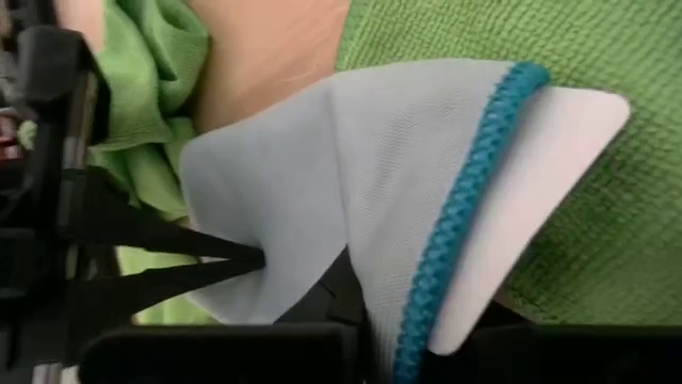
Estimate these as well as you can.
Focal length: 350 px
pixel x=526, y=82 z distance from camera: 6.4 cm
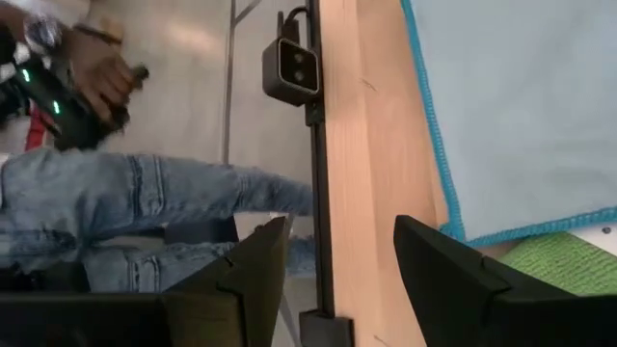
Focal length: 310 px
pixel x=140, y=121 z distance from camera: 372.7 cm
